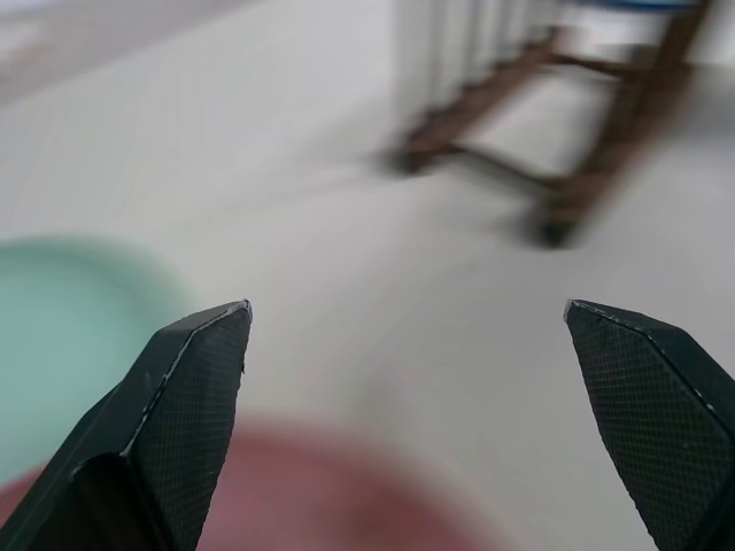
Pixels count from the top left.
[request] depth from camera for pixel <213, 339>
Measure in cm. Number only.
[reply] 8.1
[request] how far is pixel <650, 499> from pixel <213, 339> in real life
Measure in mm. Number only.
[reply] 77
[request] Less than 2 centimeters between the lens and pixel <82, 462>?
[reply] no
